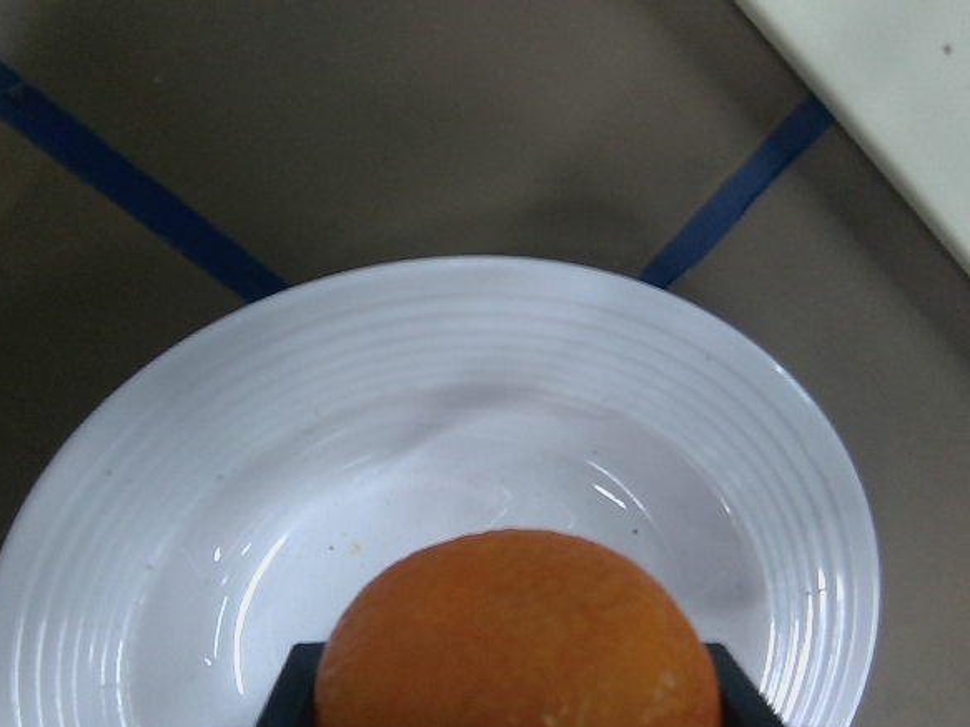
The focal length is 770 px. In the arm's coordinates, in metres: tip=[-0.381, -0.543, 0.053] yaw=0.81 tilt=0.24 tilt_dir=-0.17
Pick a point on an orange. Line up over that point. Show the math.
Orange: at (513, 664)
Where the gripper would land: (458, 545)
Error right in the image ≈ -0.004 m
Error up in the image ≈ 0.023 m (measured parallel to the ground, though from here the point appears below the landing spot)
Image right, in the arm's axes = (cos(yaw), sin(yaw)) = (cos(0.81), sin(0.81)) = (0.689, 0.724)
Image up, in the arm's axes = (-sin(yaw), cos(yaw)) = (-0.724, 0.689)
Move = error right × image right + error up × image up = -0.004 × (0.689, 0.724) + 0.023 × (-0.724, 0.689) = (-0.019, 0.013) m
New position = tip + move = (-0.381, -0.543) + (-0.019, 0.013) = (-0.400, -0.530) m
Length of the move = √((-0.019)² + 0.013²) = 0.023 m
Already lined up (within 0.02 m)? 0.023 ≥ 0.02, so no
